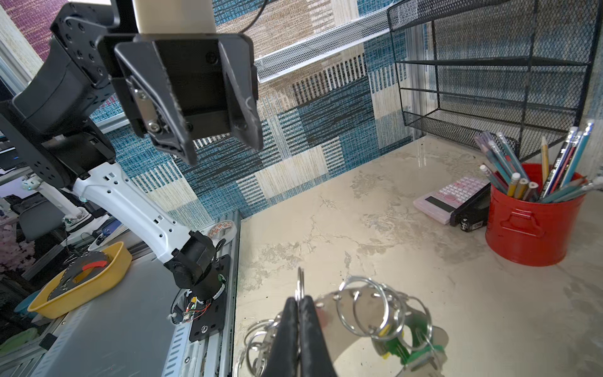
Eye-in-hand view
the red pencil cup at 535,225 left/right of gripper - right
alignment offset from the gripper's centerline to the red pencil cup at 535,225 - 0.320 m right, then 0.084 m down
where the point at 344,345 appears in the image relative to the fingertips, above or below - below
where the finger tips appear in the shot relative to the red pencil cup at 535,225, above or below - below
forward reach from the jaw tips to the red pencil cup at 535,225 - 0.166 m
